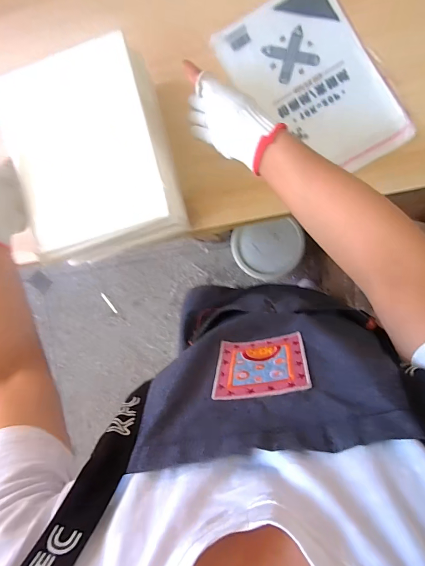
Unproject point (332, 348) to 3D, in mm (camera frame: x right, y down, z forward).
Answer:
(103, 56, 280)

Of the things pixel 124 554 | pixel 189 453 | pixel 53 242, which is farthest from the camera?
pixel 53 242

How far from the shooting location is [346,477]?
0.600 feet

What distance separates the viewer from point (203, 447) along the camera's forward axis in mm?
228

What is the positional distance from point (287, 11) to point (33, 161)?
0.470m

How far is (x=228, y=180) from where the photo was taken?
55.3 centimetres

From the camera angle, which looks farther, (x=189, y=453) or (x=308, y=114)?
(x=308, y=114)

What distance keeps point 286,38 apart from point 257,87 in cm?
8.9

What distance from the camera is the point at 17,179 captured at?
468 mm

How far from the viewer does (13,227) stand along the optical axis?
18.74 inches

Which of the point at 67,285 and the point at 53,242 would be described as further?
the point at 67,285

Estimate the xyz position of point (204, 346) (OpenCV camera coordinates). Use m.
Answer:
(-0.009, 0.064, 0.331)

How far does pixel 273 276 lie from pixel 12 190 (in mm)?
875

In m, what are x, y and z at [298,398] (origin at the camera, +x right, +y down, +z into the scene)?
(0.065, 0.087, 0.249)

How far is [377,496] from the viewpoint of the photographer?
169 mm

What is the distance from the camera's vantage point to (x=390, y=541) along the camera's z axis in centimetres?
15.2

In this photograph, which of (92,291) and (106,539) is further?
(92,291)

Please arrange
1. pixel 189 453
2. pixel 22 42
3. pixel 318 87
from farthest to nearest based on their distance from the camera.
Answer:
pixel 22 42, pixel 318 87, pixel 189 453

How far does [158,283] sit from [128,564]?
1.298 meters

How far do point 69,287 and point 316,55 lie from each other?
135.3 cm

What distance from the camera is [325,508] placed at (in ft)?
0.565

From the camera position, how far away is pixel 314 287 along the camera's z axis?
4.279 feet

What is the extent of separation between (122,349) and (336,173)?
4.407 feet
